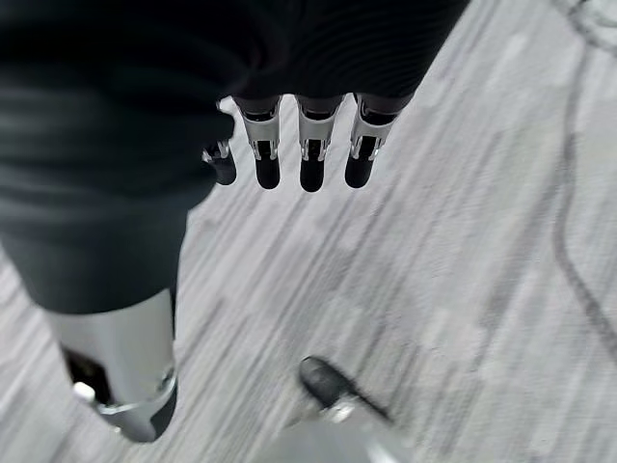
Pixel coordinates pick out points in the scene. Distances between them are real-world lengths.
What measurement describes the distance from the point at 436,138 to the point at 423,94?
4.53 inches

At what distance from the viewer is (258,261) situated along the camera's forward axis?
0.659m

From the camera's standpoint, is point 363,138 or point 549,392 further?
point 549,392

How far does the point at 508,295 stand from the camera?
1.772ft

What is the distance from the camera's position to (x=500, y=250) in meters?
0.562

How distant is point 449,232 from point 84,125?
2.101 ft

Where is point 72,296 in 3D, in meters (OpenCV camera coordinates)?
(-0.031, 0.007, 0.043)

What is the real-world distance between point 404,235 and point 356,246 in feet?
0.316

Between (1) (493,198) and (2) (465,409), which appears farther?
(1) (493,198)

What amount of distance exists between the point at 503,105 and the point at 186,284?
77.4 cm

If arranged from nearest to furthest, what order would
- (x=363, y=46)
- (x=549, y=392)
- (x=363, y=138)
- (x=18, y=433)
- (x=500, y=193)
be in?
(x=363, y=46)
(x=363, y=138)
(x=549, y=392)
(x=500, y=193)
(x=18, y=433)

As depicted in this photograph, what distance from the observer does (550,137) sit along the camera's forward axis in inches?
23.35

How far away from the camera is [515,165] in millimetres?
594

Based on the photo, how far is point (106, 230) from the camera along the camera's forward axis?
1.76 inches

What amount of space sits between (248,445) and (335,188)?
1.760ft

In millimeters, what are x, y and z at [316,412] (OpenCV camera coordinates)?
(43, 305, 558)

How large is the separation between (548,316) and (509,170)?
0.918 ft

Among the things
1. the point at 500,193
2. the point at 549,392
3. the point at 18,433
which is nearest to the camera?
the point at 549,392

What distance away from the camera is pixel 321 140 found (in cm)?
16.9

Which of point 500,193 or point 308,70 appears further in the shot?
point 500,193

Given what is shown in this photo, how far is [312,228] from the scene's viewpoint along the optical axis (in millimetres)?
652

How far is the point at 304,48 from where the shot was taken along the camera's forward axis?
0.246ft

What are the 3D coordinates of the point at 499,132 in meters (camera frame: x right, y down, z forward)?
(0.419, -0.230, 0.617)
